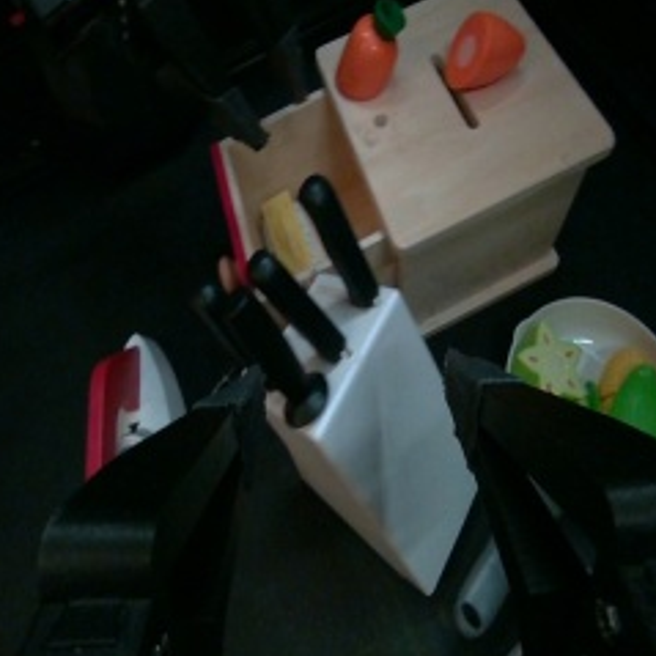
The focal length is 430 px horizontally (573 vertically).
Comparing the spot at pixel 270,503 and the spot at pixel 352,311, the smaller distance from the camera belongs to the spot at pixel 352,311.
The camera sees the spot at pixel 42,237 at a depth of 17 inches.
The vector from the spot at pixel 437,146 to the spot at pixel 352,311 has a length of 4 inches.
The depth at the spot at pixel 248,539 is 12 inches.
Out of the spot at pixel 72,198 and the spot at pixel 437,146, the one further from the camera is the spot at pixel 72,198.
